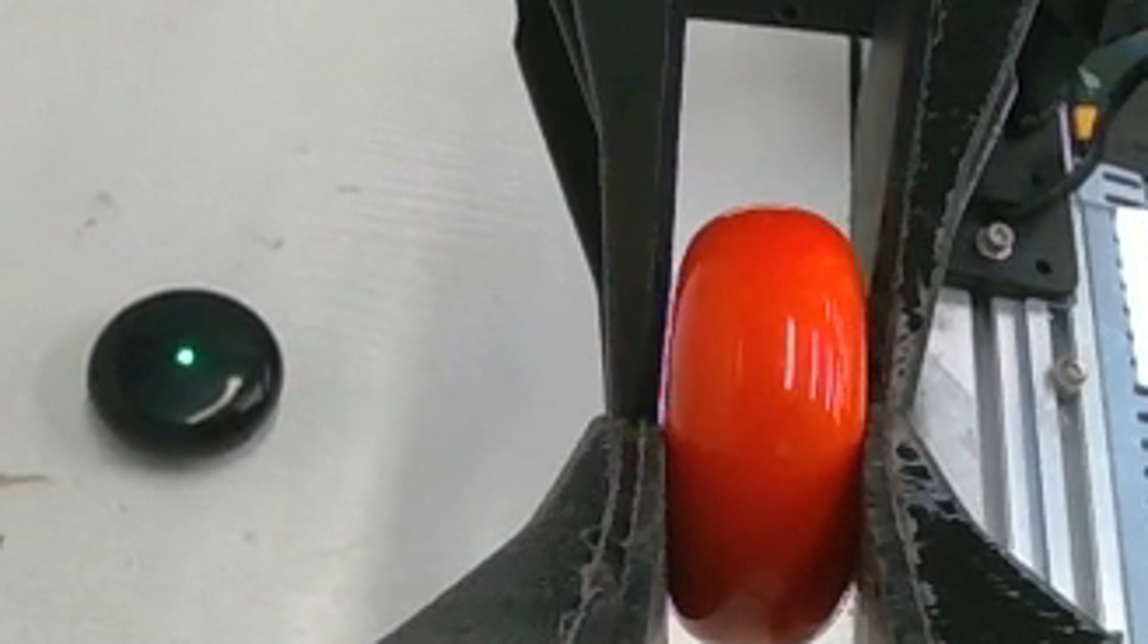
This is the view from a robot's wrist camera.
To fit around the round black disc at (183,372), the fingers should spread 4.8 cm.
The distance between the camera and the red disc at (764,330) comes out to 13.4 cm.
